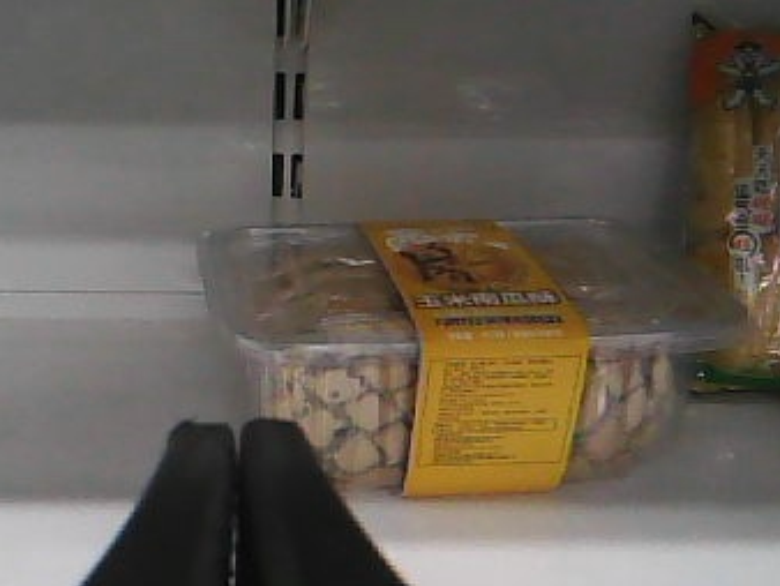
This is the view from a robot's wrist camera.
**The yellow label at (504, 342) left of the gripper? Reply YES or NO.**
NO.

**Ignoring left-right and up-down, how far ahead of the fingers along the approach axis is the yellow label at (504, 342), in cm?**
32.8

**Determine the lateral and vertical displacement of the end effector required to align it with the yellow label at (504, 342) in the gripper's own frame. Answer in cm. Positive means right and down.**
(11.7, 15.0)

